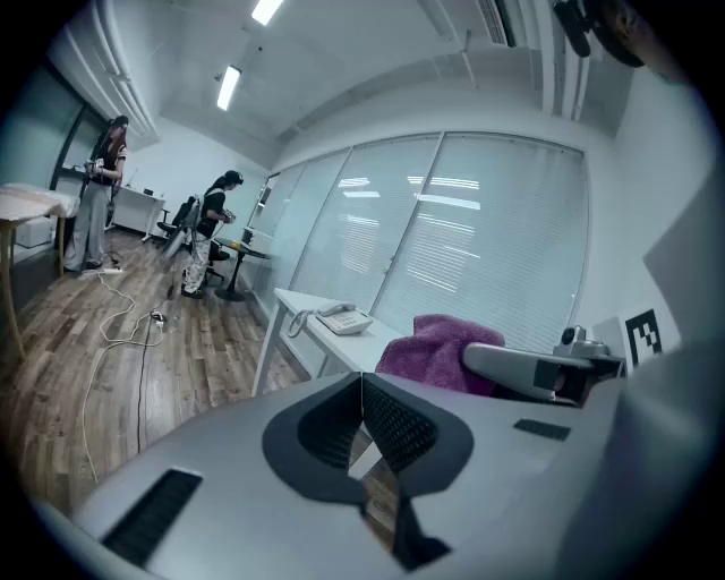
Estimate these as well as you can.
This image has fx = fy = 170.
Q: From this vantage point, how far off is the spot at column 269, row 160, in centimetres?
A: 345.6
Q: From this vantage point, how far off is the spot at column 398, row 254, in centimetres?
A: 116.0
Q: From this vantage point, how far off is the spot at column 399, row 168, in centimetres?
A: 129.5
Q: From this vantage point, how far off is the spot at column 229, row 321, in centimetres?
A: 157.4
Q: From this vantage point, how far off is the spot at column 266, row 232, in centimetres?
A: 271.6
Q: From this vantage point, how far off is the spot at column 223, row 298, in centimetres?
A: 193.5
